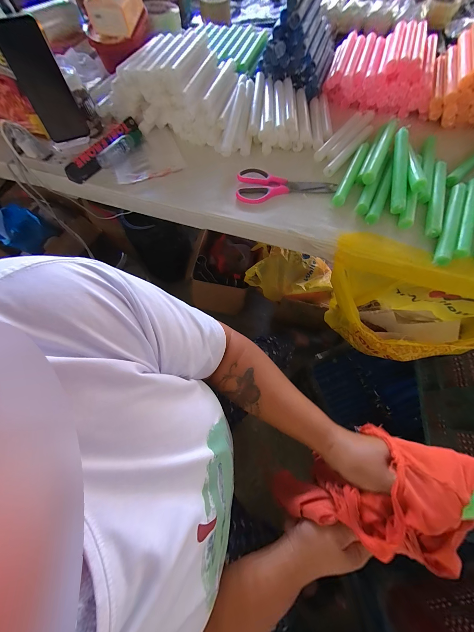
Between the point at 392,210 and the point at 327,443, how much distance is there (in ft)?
1.375

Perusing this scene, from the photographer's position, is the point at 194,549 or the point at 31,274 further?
the point at 194,549

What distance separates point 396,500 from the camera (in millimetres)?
224

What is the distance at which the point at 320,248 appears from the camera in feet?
1.380

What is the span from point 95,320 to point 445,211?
23.14 inches

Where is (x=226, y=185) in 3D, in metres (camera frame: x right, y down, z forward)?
(-0.022, -0.278, 0.479)

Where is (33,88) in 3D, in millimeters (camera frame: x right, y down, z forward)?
(-455, -508, 500)

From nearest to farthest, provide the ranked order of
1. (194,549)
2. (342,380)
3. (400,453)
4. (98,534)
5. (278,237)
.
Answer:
1. (98,534)
2. (194,549)
3. (400,453)
4. (278,237)
5. (342,380)

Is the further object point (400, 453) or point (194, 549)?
point (400, 453)

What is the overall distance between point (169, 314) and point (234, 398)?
0.168 metres

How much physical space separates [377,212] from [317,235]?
0.119m

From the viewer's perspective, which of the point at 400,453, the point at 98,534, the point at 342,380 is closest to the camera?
the point at 98,534

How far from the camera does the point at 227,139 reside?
0.483 m

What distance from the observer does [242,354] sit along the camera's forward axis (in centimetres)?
32.2

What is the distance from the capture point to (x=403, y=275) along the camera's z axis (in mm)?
408

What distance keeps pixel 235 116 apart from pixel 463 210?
1.645ft

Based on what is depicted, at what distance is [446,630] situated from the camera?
433 mm

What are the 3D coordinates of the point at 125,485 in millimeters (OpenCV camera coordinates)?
(-75, 115, 151)

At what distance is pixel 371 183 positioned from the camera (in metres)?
0.437

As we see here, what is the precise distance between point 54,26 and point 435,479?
208.6 centimetres

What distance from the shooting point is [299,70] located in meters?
0.565

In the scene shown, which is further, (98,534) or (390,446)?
(390,446)

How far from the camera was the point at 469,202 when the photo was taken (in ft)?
1.385
